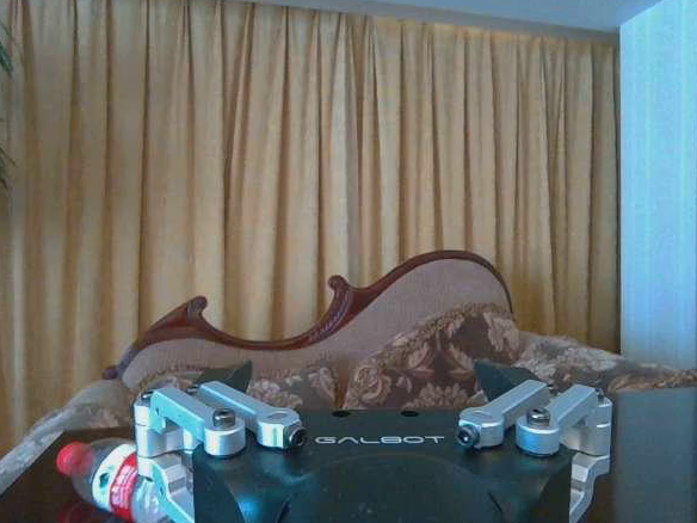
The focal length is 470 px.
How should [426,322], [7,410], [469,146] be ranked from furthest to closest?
[469,146] > [7,410] > [426,322]

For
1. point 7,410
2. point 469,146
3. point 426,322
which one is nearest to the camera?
point 426,322

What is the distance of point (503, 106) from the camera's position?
272.1 cm

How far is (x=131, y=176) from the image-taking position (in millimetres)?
2224

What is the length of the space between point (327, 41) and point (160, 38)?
32.57 inches

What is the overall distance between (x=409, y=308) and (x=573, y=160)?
5.347 ft

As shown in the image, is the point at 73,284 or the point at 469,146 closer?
the point at 73,284

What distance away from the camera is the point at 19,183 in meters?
2.104

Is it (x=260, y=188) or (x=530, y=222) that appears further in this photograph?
(x=530, y=222)

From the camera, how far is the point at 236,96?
2.341m

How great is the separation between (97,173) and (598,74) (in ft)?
9.442

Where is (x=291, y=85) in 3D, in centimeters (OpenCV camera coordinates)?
(-29.2, -90.7, 241.1)

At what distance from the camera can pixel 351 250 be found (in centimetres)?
245.0

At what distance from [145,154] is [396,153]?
4.205 ft

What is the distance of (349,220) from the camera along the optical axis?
8.046ft

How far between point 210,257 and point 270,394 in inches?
36.84

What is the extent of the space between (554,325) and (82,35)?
9.400 feet

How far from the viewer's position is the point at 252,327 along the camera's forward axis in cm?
238.0

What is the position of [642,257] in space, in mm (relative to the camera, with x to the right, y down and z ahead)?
(1424, -20, 2286)

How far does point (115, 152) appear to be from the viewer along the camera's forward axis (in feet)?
7.230

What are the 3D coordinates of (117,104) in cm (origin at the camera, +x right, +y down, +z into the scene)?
(-109.7, -74.6, 220.2)

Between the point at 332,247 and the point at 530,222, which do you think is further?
the point at 530,222

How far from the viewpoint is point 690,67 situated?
204.5 centimetres
